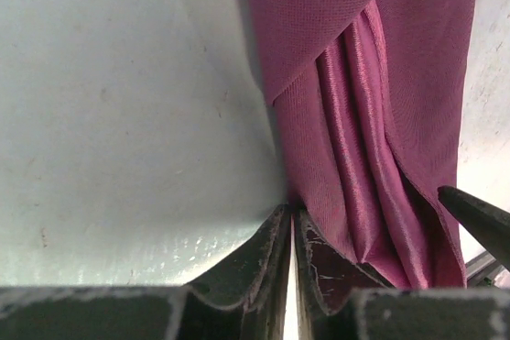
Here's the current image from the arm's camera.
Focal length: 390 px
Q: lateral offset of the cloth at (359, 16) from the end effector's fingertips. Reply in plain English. To line the gripper up with the cloth, it needs to move 2.3 cm right.
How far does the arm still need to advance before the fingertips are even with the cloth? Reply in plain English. The axial distance from the jaws to the cloth is 2.9 cm.
